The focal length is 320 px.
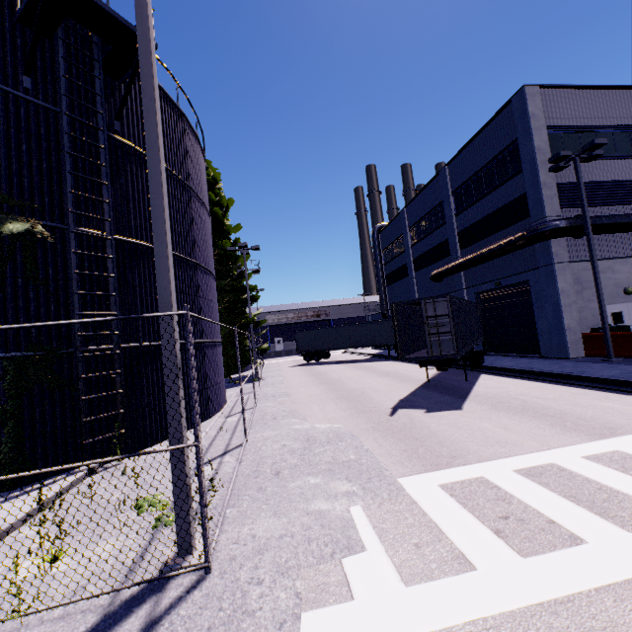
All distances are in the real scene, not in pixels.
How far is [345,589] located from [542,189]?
67.4 feet

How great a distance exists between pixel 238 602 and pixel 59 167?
1006 cm

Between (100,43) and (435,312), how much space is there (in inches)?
524

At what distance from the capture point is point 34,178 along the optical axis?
299 inches

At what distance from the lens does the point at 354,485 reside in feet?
17.9

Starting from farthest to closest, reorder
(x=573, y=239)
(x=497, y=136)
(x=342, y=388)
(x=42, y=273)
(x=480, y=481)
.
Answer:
(x=497, y=136) → (x=573, y=239) → (x=342, y=388) → (x=42, y=273) → (x=480, y=481)

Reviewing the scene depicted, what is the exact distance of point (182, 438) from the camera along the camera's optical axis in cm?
402

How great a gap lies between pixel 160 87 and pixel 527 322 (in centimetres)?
2208

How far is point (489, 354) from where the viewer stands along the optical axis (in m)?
22.4

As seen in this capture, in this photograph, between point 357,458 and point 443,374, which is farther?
point 443,374

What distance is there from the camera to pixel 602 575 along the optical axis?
126 inches

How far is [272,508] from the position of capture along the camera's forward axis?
4996 mm

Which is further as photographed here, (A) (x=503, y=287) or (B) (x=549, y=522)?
(A) (x=503, y=287)

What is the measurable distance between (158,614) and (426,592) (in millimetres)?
2721

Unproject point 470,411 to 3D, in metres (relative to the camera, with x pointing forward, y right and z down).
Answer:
(9.49, 4.64, 2.86)

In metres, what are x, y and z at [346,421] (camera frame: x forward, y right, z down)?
(9.96, 0.95, 3.32)

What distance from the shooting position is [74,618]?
10.7 ft

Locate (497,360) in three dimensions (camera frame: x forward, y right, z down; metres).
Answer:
(17.91, 10.27, 2.55)

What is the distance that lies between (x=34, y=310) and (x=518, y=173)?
23138 mm

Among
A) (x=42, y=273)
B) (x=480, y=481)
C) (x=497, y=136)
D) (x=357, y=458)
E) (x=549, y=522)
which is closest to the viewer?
(x=549, y=522)

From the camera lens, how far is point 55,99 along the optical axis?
8172 mm

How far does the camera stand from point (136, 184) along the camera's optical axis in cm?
984

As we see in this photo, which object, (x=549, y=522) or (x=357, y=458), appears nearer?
(x=549, y=522)
